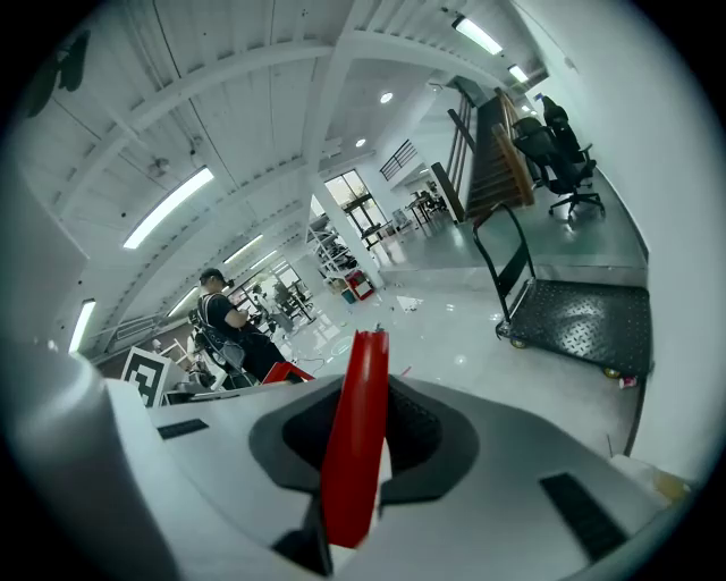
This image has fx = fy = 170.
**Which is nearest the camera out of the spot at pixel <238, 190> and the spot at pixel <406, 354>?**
spot at pixel <406, 354>

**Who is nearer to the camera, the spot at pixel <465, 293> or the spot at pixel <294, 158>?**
spot at pixel <465, 293>

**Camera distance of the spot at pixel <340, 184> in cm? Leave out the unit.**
764

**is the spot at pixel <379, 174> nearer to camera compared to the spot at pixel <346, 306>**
no

